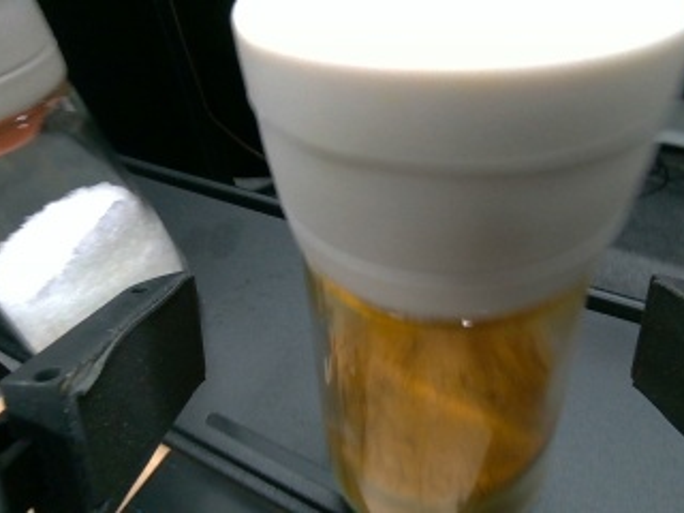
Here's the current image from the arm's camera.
<question>Compare the depth of pixel (78, 484) and pixel (249, 223); which is closer to the camera? Reply in plain English.</question>
<answer>Pixel (78, 484), it seems.</answer>
<question>Compare the depth of pixel (116, 330) and pixel (676, 140); which is closer to the camera? Reply in plain English.</question>
<answer>Pixel (116, 330), it seems.</answer>
<question>Compare the depth of pixel (653, 259) and pixel (665, 355); which is closer to the camera? Reply in plain English.</question>
<answer>Pixel (665, 355), it seems.</answer>
<question>distance camera pixel (672, 330)
(Unit: centimetres) Reply in plain English.</question>
<answer>That's 8 cm.</answer>
